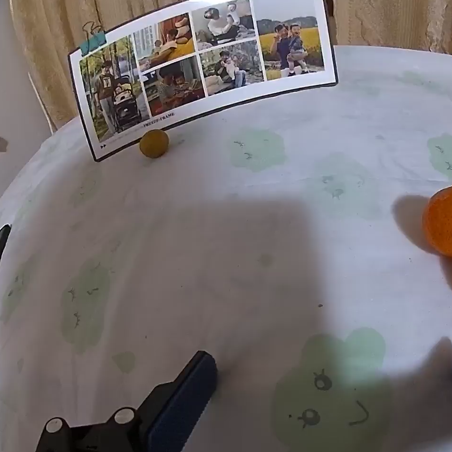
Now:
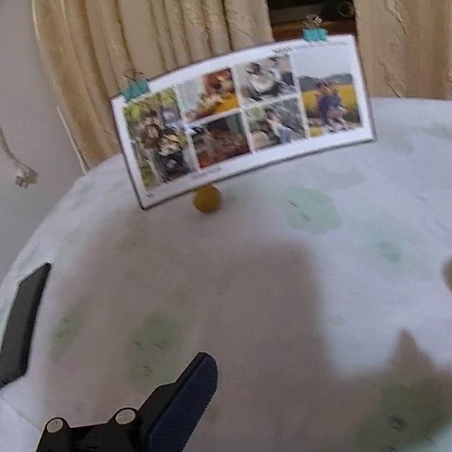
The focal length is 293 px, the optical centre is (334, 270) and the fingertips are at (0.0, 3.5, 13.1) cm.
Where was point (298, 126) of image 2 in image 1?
[256, 69]
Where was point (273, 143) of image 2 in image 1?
[228, 86]
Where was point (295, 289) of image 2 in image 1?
[226, 228]
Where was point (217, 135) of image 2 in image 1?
[170, 81]
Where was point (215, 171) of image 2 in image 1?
[167, 117]
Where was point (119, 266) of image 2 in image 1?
[67, 219]
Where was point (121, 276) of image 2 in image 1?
[67, 229]
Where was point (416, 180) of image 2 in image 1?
[376, 120]
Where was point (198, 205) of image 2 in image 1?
[144, 150]
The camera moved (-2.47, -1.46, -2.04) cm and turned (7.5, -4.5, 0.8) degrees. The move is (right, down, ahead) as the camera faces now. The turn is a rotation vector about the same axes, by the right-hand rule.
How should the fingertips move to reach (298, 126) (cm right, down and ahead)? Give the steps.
Match in image 1: (256, 69)
Lens distortion: too large to triangulate
Depth ≈ 30.1 cm
Right of the camera ≈ -4.0 cm
Down from the camera ≈ -16.3 cm
From the fingertips = (right, down, depth) - fingertips = (-4.0, -16.3, 30.1) - (0.0, 3.5, 13.1) = (-4.0, -19.8, 17.0) cm
Between the fingers? no
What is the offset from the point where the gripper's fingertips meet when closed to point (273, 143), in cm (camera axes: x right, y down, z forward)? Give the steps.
Match in image 1: (228, 86)
Lens distortion: too large to triangulate
Depth ≈ 30.0 cm
Right of the camera ≈ -6.8 cm
Down from the camera ≈ -14.2 cm
From the fingertips = (right, down, depth) - fingertips = (-6.8, -14.2, 30.0) - (0.0, 3.5, 13.1) = (-6.8, -17.7, 16.9) cm
Between the fingers? no
